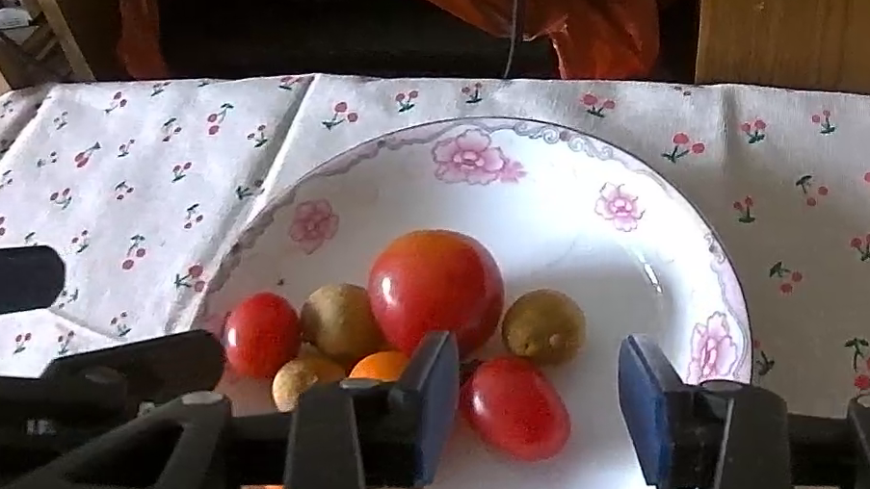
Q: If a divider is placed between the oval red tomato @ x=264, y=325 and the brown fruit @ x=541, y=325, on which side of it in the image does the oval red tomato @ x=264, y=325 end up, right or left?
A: left
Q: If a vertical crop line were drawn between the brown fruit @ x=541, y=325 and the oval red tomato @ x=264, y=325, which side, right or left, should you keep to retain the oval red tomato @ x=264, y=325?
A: left
